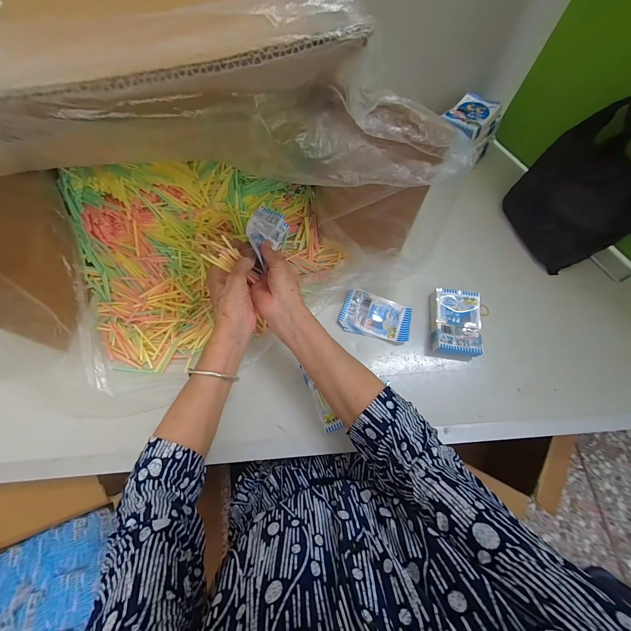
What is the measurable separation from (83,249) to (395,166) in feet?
1.514

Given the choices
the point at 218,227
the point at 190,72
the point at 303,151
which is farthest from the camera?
the point at 218,227

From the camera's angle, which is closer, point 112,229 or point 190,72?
point 190,72

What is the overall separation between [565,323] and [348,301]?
45.8cm

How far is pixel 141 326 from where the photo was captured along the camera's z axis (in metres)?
0.454

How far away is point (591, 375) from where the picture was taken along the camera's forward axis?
607 millimetres

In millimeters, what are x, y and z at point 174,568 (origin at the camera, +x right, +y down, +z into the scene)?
(-117, 211, 244)

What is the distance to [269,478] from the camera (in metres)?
0.460

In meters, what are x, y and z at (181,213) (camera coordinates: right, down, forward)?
(-0.221, -0.168, 0.483)

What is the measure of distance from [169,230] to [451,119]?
0.521m

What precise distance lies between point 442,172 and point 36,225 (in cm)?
49.4

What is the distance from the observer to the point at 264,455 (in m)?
0.417

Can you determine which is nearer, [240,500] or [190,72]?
[190,72]

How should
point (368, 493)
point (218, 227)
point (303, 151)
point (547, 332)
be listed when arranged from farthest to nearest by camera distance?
point (547, 332) > point (218, 227) > point (368, 493) > point (303, 151)

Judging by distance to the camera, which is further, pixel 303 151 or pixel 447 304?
pixel 447 304

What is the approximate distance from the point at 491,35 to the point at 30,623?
50.00 inches

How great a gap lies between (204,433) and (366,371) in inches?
8.06

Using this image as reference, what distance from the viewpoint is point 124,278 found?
1.503ft

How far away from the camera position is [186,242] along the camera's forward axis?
46.9 cm

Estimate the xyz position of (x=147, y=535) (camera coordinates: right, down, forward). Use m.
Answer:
(-0.151, 0.198, 0.264)

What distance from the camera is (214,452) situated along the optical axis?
412 mm

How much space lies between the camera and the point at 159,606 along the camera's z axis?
0.693ft

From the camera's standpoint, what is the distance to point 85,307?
430mm
